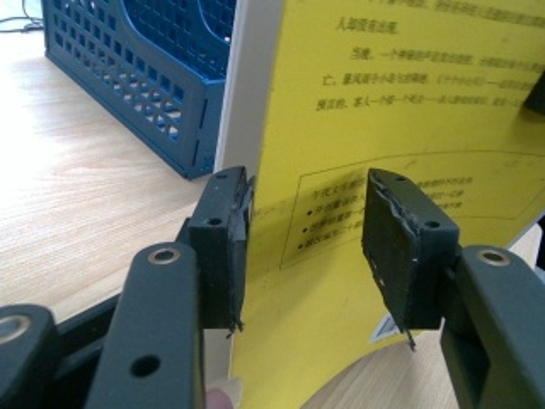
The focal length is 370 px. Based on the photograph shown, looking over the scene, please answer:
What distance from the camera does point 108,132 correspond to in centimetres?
34.2

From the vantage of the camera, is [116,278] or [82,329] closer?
[82,329]

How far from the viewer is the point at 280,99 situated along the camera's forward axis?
8.6 centimetres

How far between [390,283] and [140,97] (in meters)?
0.304

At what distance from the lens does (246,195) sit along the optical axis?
0.095 m

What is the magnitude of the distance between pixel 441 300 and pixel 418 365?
19.3 centimetres

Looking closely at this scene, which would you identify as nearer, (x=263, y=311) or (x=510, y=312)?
(x=510, y=312)

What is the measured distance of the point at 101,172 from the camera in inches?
11.69

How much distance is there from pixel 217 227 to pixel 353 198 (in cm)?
6.2

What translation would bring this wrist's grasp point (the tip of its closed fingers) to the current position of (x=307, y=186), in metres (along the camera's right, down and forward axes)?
(0.002, -0.001, 0.001)

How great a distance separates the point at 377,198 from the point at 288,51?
1.64 inches

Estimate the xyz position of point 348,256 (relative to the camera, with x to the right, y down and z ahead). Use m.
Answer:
(0.030, 0.020, 0.145)

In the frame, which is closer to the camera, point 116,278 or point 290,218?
point 290,218

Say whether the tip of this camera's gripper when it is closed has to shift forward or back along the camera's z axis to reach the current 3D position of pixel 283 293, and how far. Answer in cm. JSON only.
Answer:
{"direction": "forward", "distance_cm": 2.5}

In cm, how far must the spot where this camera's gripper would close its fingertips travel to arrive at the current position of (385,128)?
3.2

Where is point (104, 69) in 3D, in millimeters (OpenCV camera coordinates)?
(-158, -127, 351)

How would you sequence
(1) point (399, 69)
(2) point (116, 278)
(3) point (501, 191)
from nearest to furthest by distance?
(1) point (399, 69), (3) point (501, 191), (2) point (116, 278)

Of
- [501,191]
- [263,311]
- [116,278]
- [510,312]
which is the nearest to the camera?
[510,312]

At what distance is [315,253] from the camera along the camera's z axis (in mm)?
130

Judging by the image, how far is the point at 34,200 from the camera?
25.7 cm

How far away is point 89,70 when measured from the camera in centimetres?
36.9

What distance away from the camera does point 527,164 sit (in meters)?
0.152

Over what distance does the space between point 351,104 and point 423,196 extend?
31 mm

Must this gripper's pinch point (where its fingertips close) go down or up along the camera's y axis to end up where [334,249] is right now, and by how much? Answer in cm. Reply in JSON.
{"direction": "down", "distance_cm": 2.1}

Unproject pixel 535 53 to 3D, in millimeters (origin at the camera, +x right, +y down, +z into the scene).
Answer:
(85, -49, 116)

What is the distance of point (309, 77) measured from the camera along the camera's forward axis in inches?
3.42
